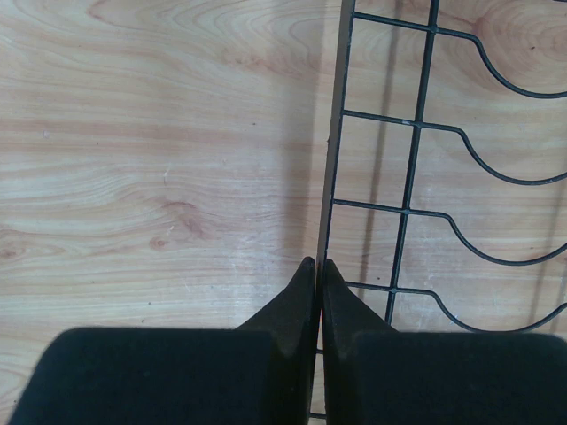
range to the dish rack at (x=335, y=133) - 17.3 centimeters
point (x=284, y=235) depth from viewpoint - 18.7 centimeters
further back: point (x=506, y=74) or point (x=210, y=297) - point (x=210, y=297)
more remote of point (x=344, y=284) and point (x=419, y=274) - point (x=419, y=274)
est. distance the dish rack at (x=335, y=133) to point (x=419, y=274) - 8.1 centimeters
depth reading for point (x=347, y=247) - 18.5 centimeters
